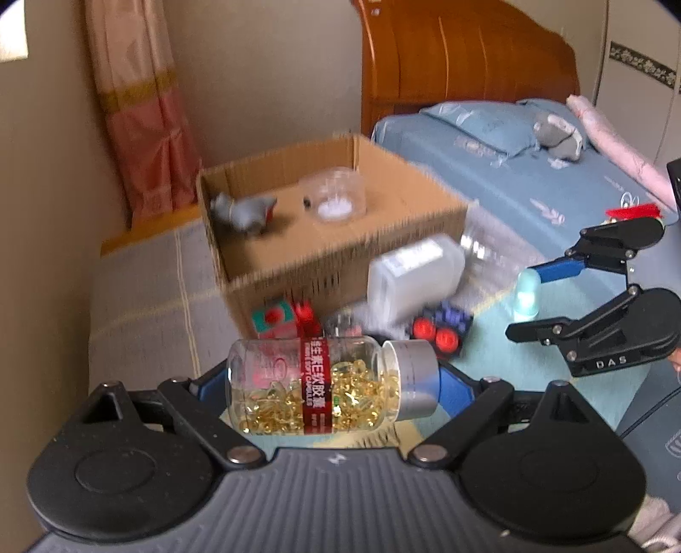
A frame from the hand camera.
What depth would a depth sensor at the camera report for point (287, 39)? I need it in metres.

0.906 meters

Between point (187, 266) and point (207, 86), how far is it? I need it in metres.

0.919 meters

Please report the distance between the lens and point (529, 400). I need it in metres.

0.080 meters

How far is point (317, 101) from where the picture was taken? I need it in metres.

1.133 meters

